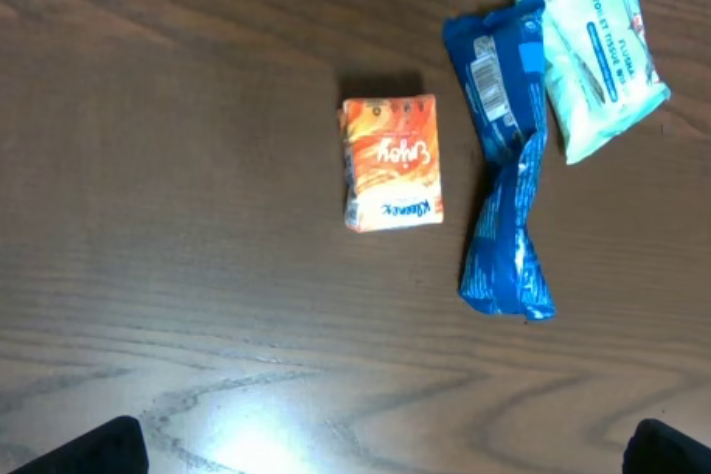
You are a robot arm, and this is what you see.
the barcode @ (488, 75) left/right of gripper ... Right
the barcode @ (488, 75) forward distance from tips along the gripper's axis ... 9.4 inches
